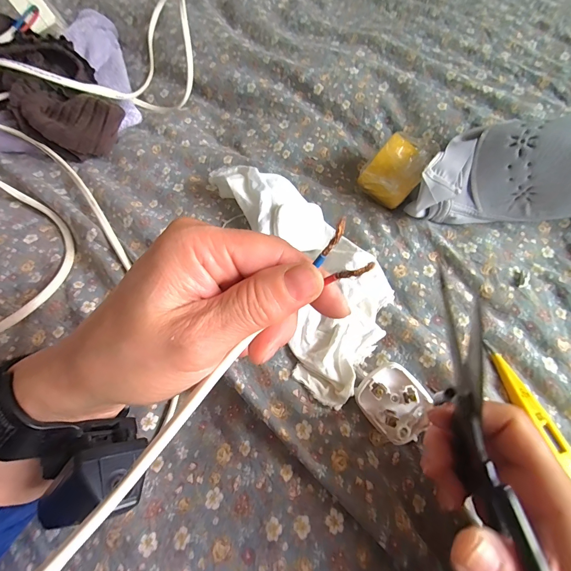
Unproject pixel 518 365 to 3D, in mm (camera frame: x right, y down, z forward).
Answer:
(191, 66, 273)

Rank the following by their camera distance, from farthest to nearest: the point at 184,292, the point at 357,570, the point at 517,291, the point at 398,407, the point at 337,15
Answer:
the point at 337,15 → the point at 517,291 → the point at 398,407 → the point at 357,570 → the point at 184,292

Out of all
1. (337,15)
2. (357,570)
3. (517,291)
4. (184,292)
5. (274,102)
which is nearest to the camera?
(184,292)

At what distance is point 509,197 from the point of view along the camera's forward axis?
12.09 inches

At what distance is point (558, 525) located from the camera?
0.473ft

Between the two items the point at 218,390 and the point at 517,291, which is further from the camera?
the point at 517,291

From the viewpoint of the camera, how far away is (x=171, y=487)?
237 millimetres

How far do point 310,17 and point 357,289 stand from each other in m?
0.448

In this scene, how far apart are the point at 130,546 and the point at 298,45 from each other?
55.7 cm

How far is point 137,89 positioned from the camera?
47.4 cm

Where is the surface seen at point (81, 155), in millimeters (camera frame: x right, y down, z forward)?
(-244, -156, 401)

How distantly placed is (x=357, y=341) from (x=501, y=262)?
155mm

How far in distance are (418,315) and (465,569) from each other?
0.196m

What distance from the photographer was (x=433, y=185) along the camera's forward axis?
0.293 meters

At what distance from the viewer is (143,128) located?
17.28 inches

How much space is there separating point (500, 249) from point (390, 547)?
0.863 ft

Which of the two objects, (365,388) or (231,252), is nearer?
(231,252)

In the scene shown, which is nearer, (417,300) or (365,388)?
(365,388)

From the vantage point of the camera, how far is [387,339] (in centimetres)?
28.3

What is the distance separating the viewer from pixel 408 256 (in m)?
0.314

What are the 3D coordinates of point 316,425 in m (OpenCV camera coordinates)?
(0.022, 0.100, 0.240)

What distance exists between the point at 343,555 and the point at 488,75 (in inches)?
19.95

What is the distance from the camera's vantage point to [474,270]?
11.89 inches
